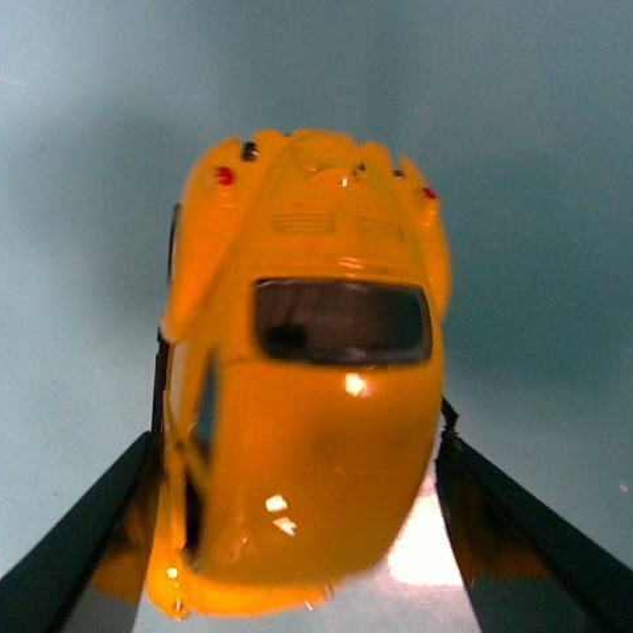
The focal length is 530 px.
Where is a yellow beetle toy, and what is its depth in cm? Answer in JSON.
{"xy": [314, 358], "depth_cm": 7.1}
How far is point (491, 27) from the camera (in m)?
0.121
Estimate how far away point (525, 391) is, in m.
0.129
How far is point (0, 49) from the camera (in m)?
0.150
